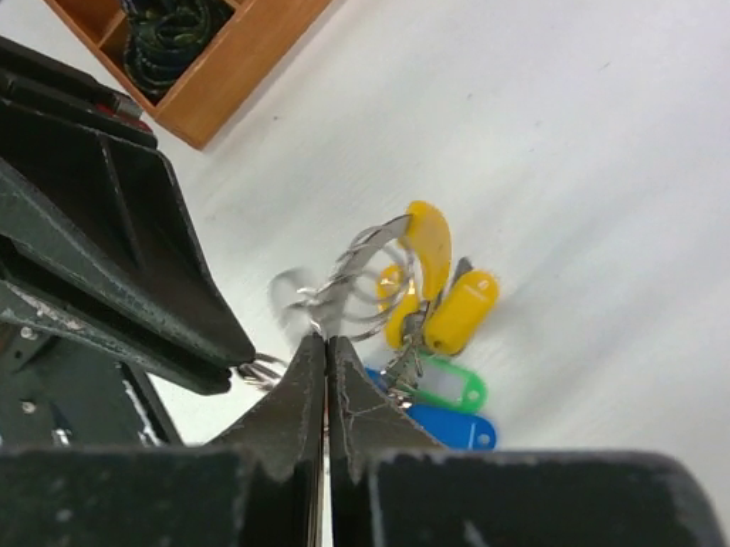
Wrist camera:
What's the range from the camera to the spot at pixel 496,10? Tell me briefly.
From the lens, the spot at pixel 496,10 is about 330 millimetres away.

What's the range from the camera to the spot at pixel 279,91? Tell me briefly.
From where the picture was taken, the spot at pixel 279,91 is about 373 millimetres away.

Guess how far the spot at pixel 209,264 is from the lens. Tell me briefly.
The camera is separated from the spot at pixel 209,264 by 360 millimetres.

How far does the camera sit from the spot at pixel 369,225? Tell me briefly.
The depth of the spot at pixel 369,225 is 326 millimetres.

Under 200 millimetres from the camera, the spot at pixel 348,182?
Nope.

